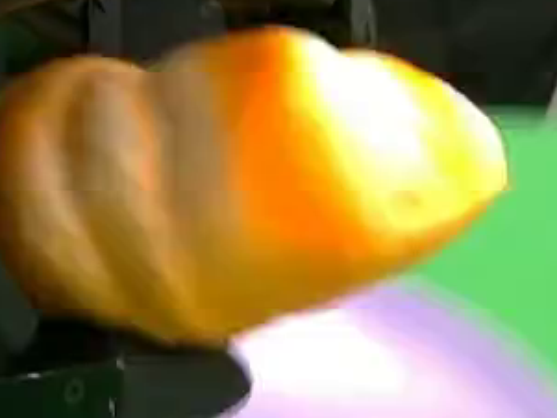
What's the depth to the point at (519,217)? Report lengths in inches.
14 in from the camera.

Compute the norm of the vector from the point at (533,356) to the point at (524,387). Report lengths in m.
Around 0.05 m, point to point.

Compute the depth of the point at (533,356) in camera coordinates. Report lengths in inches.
Somewhere near 11 in.

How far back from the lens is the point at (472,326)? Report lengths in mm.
It's about 246 mm away.

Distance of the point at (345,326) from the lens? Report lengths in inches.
Roughly 10 in from the viewpoint.

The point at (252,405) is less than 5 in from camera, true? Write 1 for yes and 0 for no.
0

